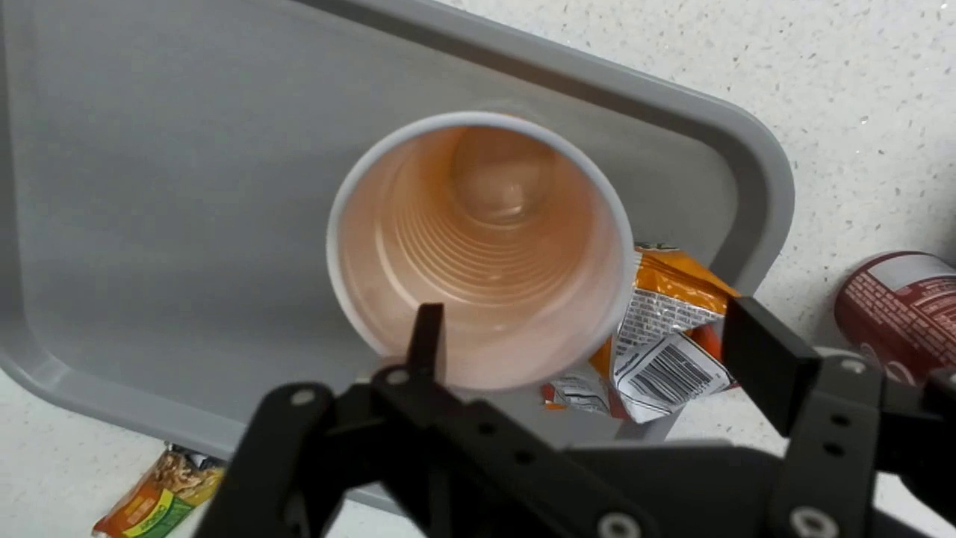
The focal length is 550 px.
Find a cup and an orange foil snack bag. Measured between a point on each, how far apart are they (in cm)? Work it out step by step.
Cup: at (479, 225), depth ≈ 27.9 cm
Orange foil snack bag: at (655, 368), depth ≈ 25.5 cm
Difference in the image plane ≈ 10.7 cm
Depth difference = 27.9 - 25.5 = 2.4 cm
Straight-line distance = √(difference in the image plane² + depth difference²) = √(10.7² + 2.4²) = 11.0 cm
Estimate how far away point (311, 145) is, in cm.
27.8
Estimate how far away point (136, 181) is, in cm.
29.8
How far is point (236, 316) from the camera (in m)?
0.328
